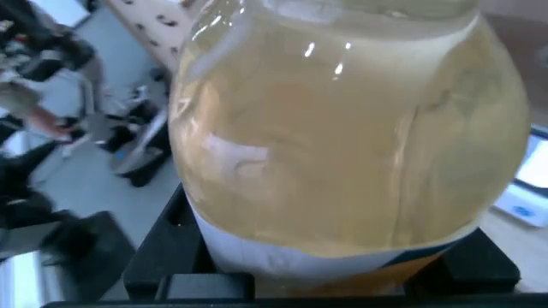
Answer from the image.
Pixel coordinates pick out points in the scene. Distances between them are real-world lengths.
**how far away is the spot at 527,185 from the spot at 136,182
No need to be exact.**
76 inches

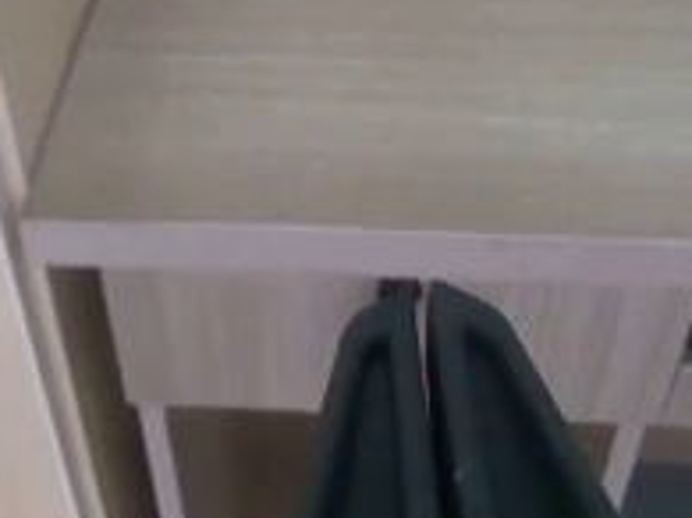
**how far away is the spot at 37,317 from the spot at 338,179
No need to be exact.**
7 inches

